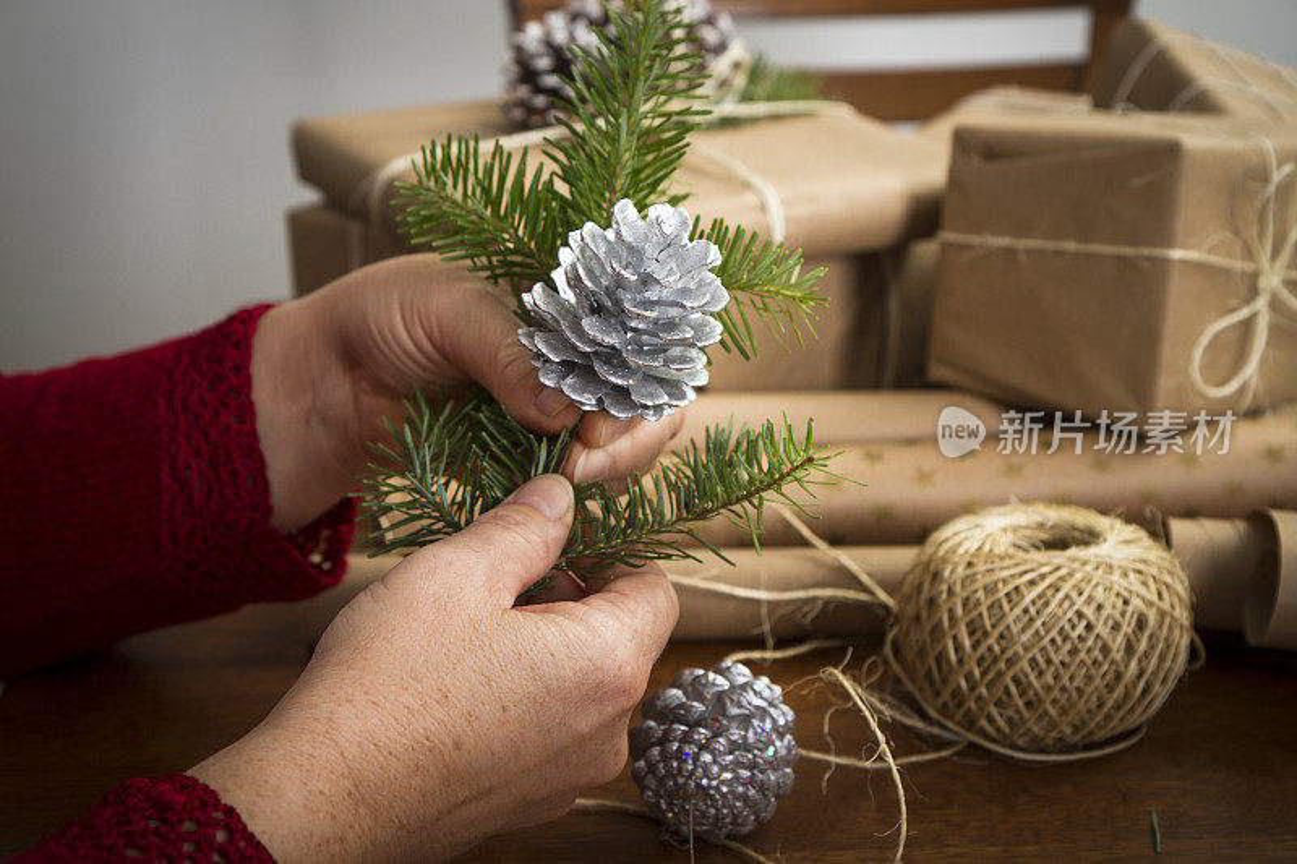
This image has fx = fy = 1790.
In camera coordinates, the red knitted cuff @ 232,482 has a depth of 68 centimetres.
In camera coordinates, point 1184,461 has a depth of 74 centimetres.
In camera coordinates, the green fir sprig @ 605,516 has a depth of 58 centimetres.
